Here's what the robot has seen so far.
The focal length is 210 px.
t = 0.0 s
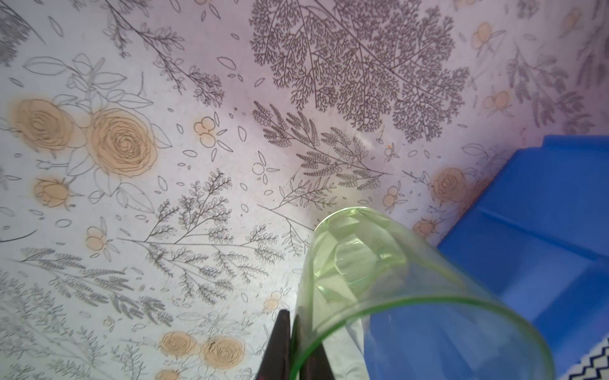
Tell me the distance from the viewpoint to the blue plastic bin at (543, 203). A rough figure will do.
Roughly 14 centimeters from the viewpoint.
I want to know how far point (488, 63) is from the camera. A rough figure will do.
15 centimeters or so.
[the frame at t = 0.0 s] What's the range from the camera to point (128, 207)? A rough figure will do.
15 centimeters or so.
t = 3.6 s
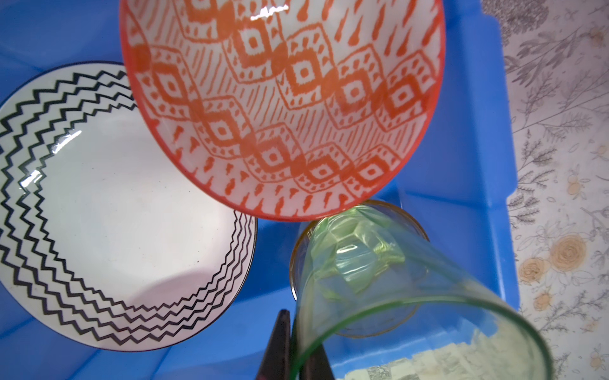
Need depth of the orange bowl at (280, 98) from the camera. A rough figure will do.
Roughly 13 centimeters.
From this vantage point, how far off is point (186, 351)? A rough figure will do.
18 centimeters.
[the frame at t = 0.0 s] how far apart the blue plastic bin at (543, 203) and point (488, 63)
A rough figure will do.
Estimated: 10 centimeters.
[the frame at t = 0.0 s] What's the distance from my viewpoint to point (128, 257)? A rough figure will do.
Close to 16 centimeters.
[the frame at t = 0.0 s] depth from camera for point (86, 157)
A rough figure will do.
The camera is 13 centimeters from point (86, 157).
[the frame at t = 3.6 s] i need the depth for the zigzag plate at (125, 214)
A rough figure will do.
Roughly 19 centimeters.
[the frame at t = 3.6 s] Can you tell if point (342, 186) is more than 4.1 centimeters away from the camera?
yes
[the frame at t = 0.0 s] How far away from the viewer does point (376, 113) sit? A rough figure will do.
Looks like 15 centimeters.
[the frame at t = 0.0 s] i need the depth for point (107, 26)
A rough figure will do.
It's 12 centimeters away.
